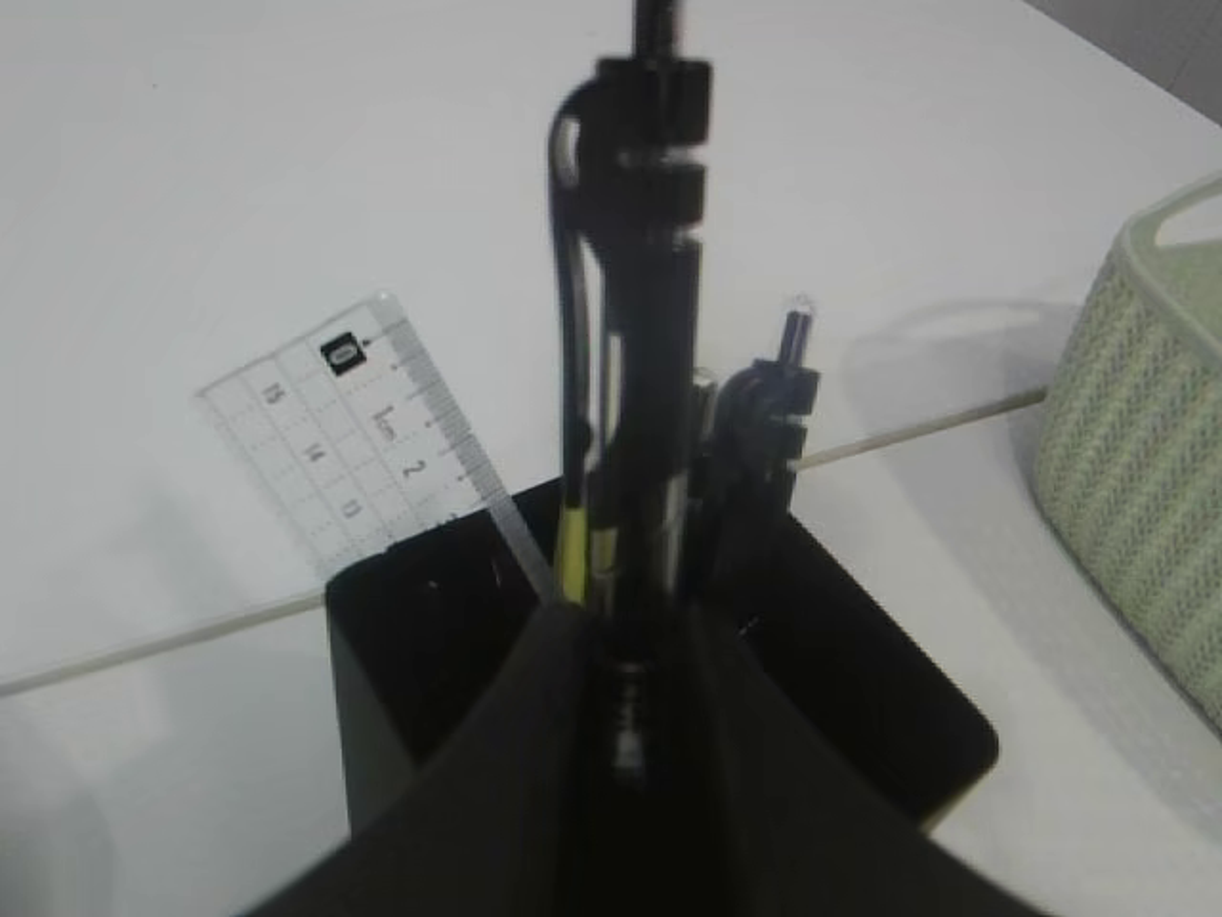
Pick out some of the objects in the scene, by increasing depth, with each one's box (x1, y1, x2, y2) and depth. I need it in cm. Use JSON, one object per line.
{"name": "clear plastic ruler", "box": [199, 292, 556, 600], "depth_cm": 13.2}
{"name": "black pen holder", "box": [327, 483, 999, 833], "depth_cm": 13.4}
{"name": "light green basket", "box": [1035, 174, 1222, 728], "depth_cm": 26.3}

